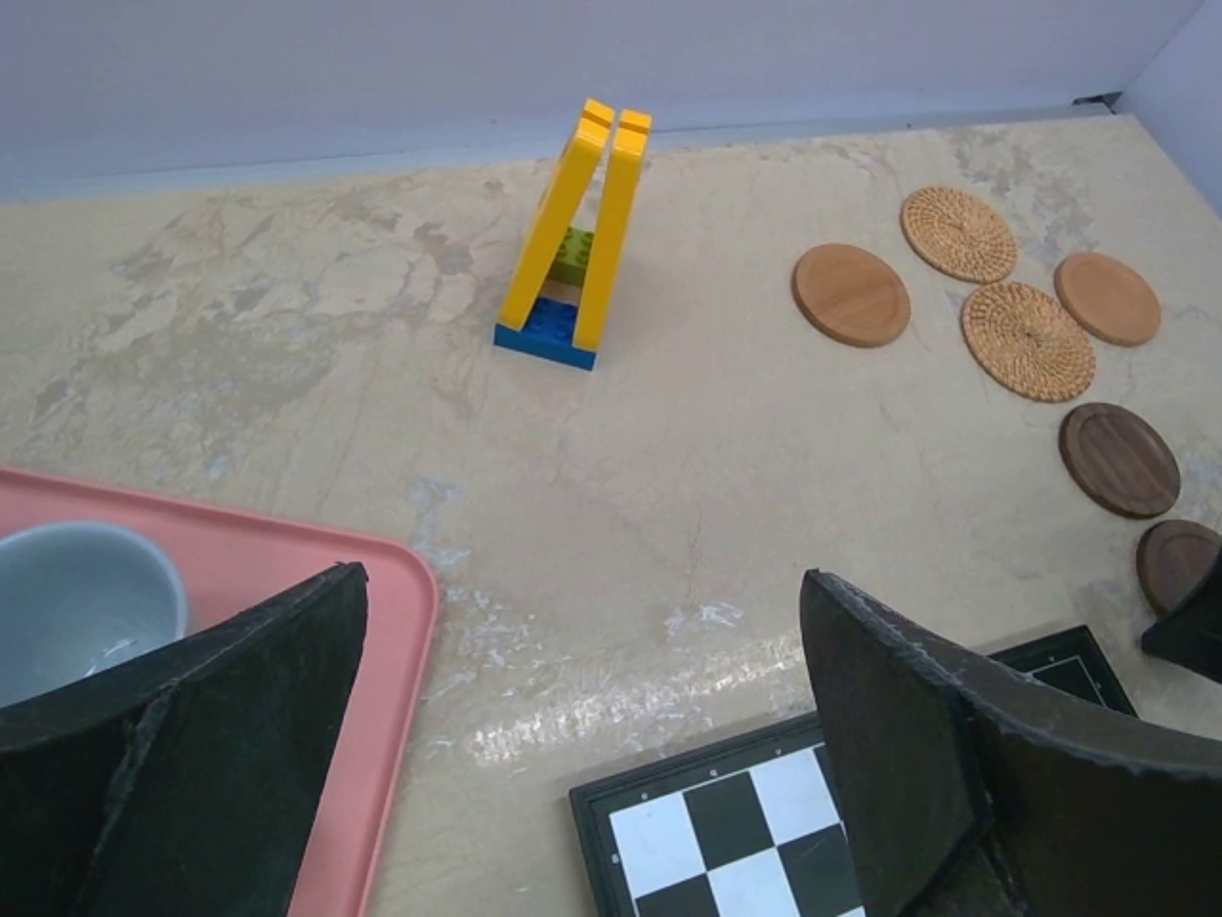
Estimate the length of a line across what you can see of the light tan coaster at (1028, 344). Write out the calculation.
True size ≈ 10.8 cm
Edges: (976, 291), (1080, 395)
Size in pixels = √((1080 - 976)² + (395 - 291)²) = 147 px
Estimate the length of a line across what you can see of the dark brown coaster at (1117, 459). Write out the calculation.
True size ≈ 9.0 cm
Edges: (1071, 412), (1168, 509)
Size in pixels = √((1168 - 1071)² + (509 - 412)²) = 137 px
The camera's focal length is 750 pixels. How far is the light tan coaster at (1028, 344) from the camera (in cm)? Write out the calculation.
Distance = focal length · true size / size in pixels = 750 · 10.8 / 147 = 55.1 cm
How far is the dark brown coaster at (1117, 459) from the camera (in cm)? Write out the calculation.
Distance = focal length · true size / size in pixels = 750 · 9.0 / 137 = 49.3 cm
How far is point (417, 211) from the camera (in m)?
0.50
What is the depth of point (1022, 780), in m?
0.07
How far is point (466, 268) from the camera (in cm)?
49.0
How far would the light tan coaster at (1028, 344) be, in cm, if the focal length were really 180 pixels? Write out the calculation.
Distance = focal length · true size / size in pixels = 180 · 10.8 / 147 = 13.2 cm
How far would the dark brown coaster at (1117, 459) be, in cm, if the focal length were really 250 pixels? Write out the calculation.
Distance = focal length · true size / size in pixels = 250 · 9.0 / 137 = 16.4 cm
